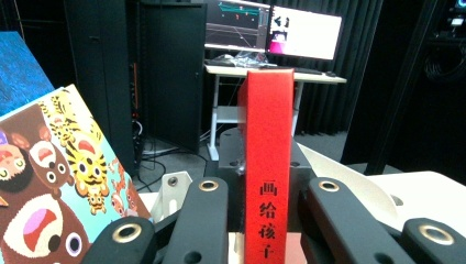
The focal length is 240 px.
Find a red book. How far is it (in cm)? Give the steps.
Location: (268, 160)
Opposite edges: (245, 166), (289, 166)
Apparent size = 289 - 245 = 44 px
True size: about 1.3 cm
Distance = focal length * true size / apparent size = 240 * 1.3 / 44 = 7.1 cm
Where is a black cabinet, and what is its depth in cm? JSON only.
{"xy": [165, 70], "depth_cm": 163.6}
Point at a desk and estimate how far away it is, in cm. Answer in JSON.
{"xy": [232, 72], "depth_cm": 145.6}
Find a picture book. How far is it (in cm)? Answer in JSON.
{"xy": [60, 182], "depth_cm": 12.3}
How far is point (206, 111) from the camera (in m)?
2.111
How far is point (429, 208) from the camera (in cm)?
48.5
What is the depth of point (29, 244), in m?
0.094
